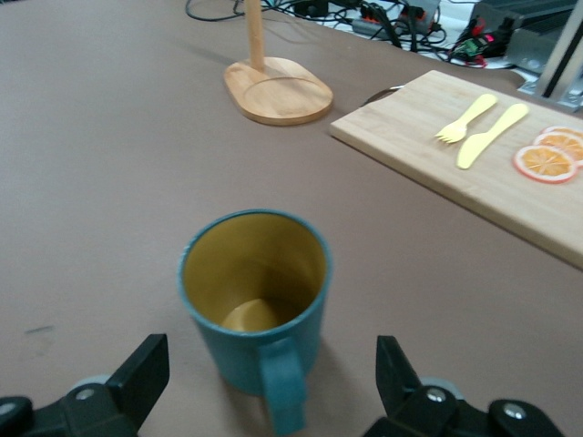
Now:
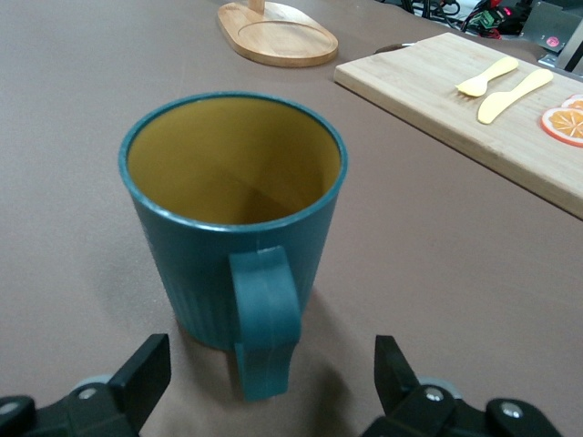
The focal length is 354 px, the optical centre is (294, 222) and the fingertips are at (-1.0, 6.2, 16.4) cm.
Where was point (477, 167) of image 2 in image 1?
[459, 210]
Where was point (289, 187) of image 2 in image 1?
[295, 268]
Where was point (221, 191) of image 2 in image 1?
[244, 273]
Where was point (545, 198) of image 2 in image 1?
[518, 235]
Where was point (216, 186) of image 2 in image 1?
[240, 270]
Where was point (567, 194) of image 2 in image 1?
[535, 233]
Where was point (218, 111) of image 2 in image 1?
[238, 224]
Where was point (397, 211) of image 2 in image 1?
[388, 261]
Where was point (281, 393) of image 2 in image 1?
[300, 429]
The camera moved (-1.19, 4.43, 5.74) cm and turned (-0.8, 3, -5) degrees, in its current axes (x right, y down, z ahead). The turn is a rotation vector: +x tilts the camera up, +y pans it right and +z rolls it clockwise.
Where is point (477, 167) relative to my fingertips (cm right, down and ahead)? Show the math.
Same point in image 1: (459, 210)
Lens distortion: small
With the camera's turn undone = (459, 210) rotated by (0.8, -3, 5) degrees = (438, 219)
Shift in y = 219 - 167 = 52 px
Pixels from centre = 219 - 222 = -3 px
Depth = (focal length * move down - pixels from centre * move ahead) / shift = (354 * 4.43 - (-3) * 5.74) / 52 = (1568.22 - (-17.22)) / 52 = 1585.44 / 52 = 30.5 cm
Right of the camera ≈ 15.9 cm
Down from the camera ≈ -4.7 cm
Offset = (right, down, depth) - fingertips = (15.9, -4.7, 30.5) - (-1.0, 6.2, 16.4) = (16.9, -10.9, 14.1) cm
Would closing now pinch that exact spot? no
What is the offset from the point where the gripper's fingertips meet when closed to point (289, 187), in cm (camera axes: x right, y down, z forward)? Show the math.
Same point in image 1: (295, 268)
Lens distortion: small
With the camera's turn undone = (295, 268) rotated by (0.8, -3, 5) degrees = (273, 262)
Shift in y = 262 - 187 = 75 px
Pixels from centre = 262 - 222 = 40 px
Depth = (focal length * move down - pixels from centre * move ahead) / shift = (354 * 4.43 - 40 * 5.74) / 75 = (1568.22 - 229.6) / 75 = 1338.62 / 75 = 17.8 cm
Right of the camera = (x - centre x) * depth / focal length = (289 - 294) * 17.8 / 354 = -0.3 cm
Down from the camera = (y - centre y) * depth / focal length = (187 - 222) * 17.8 / 354 = -1.8 cm
Offset = (right, down, depth) - fingertips = (-0.3, -1.8, 17.8) - (-1.0, 6.2, 16.4) = (0.7, -8.0, 1.4) cm
Would closing now pinch that exact spot? no
